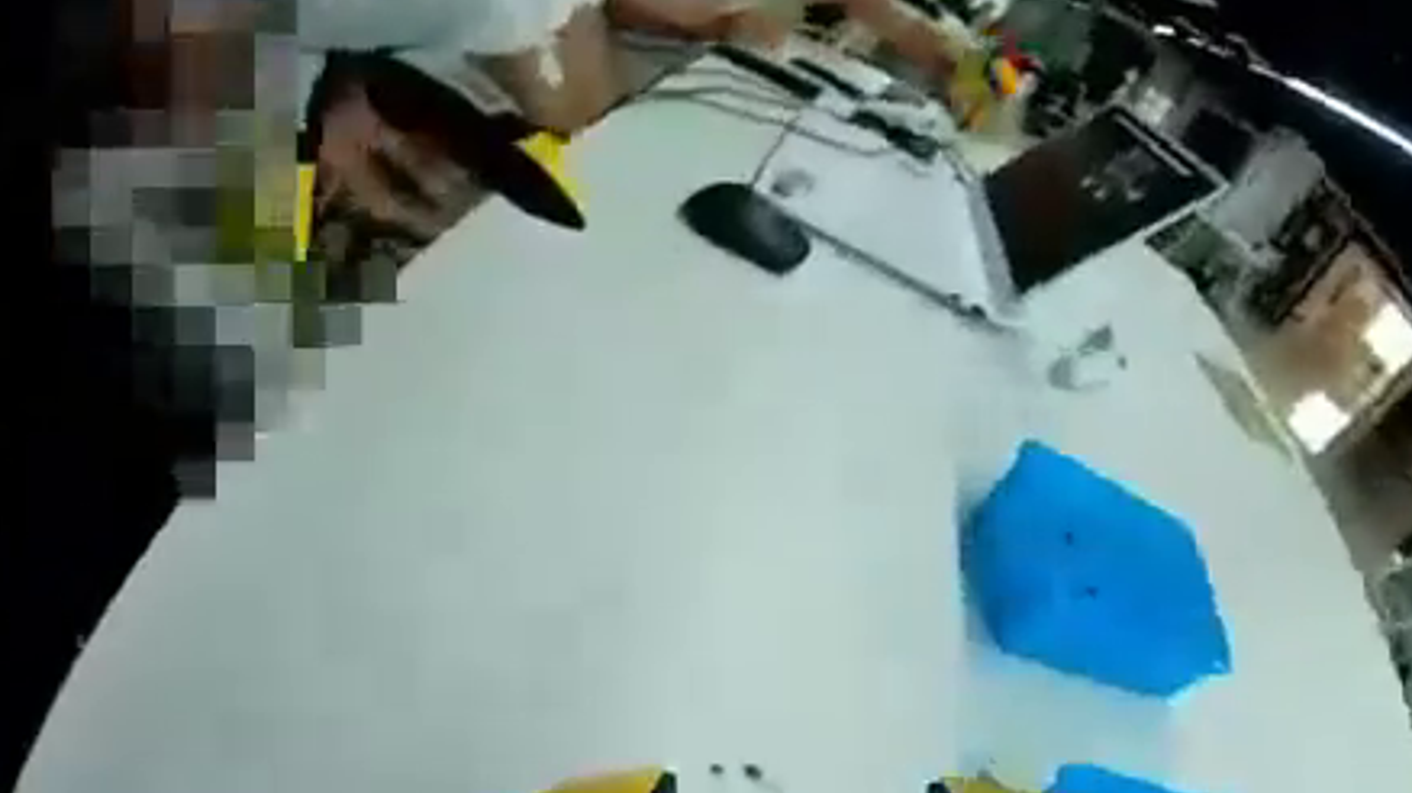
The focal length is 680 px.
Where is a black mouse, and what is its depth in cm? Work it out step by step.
Position in the image: (730, 211)
Endpoints: (694, 196), (807, 252)
Span in the image = sqrt((807 - 694)^2 + (252 - 196)^2) = 126 px
Actual span: about 9.2 cm
Distance = focal length * actual span / span in the image = 680 * 9.2 / 126 = 49.7 cm
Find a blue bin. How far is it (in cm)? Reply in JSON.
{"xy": [1110, 630], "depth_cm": 32.0}
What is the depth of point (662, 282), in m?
0.413
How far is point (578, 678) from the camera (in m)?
0.232
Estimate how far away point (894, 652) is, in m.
0.308
